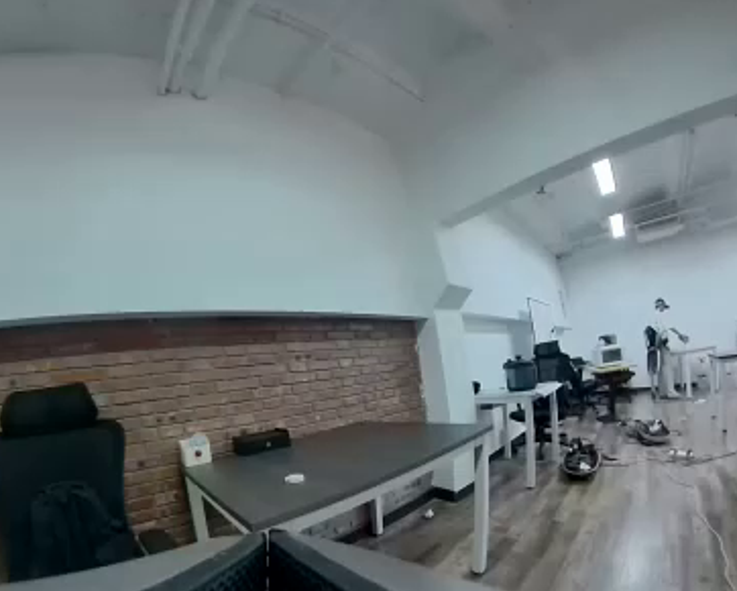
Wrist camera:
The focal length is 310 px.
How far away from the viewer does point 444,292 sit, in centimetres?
about 243 cm

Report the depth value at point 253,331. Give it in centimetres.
about 152 cm

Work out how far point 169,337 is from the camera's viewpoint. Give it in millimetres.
about 1196 mm

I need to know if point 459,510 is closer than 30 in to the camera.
no

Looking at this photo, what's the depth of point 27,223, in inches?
about 31 in

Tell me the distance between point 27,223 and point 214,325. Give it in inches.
about 38 in

